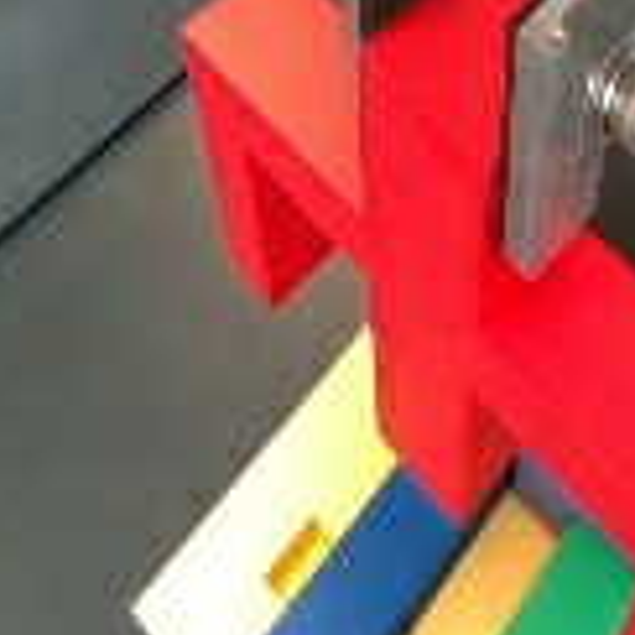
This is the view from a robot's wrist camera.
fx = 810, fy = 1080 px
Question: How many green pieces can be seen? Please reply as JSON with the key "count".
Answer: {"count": 1}

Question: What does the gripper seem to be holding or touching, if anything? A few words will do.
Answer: a red blocky piece

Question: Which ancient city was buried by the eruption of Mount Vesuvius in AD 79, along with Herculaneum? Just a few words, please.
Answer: Pompeii

Question: Which is at less depth: the spot at pixel (80, 200) or the spot at pixel (512, 111)?
Answer: spot at pixel (512, 111)

Question: please estimate depth for the spot at pixel (132, 242)
(Unit: cm) Number only.
Answer: 53.4

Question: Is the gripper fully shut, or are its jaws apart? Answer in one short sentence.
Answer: Its jaws are apart, not fully shut.

Question: Tell me if the yellow slab at (252, 554) is farther away than the spot at pixel (543, 33). Yes or no?
Answer: Yes.

